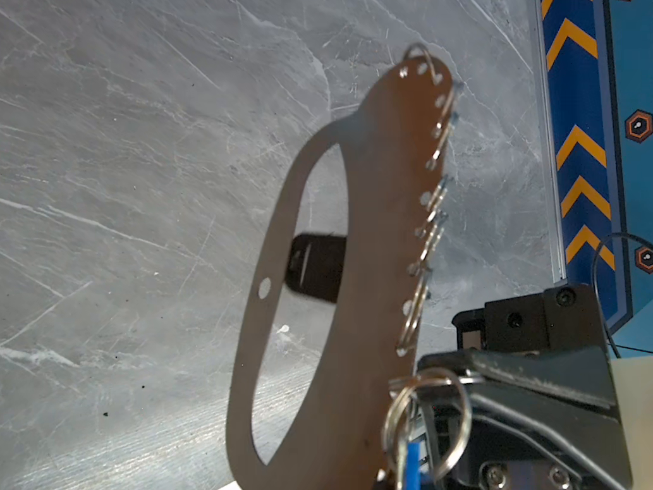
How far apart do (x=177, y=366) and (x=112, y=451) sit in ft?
0.255

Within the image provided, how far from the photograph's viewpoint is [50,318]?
372 millimetres

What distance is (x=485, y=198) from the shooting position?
0.584 m

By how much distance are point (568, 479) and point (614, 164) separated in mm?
681

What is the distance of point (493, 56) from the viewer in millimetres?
591

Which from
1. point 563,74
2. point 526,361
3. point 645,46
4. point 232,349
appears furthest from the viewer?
point 563,74

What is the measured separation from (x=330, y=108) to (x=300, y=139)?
0.163ft

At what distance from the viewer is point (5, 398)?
360mm

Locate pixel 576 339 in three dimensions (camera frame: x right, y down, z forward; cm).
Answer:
(9.7, 3.4, 14.9)

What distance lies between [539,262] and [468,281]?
0.165 meters

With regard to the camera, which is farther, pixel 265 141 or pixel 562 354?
pixel 265 141

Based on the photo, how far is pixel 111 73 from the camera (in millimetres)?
391

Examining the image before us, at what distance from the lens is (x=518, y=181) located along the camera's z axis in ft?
2.019

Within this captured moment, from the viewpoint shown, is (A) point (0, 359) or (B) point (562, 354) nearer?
(B) point (562, 354)

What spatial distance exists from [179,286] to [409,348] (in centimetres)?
33.5

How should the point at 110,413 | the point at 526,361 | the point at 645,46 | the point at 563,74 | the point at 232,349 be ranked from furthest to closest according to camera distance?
the point at 563,74, the point at 645,46, the point at 232,349, the point at 110,413, the point at 526,361

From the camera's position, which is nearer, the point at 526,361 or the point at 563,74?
the point at 526,361

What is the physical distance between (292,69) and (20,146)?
0.234 m

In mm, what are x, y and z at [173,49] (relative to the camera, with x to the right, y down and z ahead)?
(-129, -160, 411)

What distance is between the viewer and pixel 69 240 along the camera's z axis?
378 millimetres

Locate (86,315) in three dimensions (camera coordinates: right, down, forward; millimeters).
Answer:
(-187, 54, 382)

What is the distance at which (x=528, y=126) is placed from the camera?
625mm

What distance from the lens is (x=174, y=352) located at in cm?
40.9
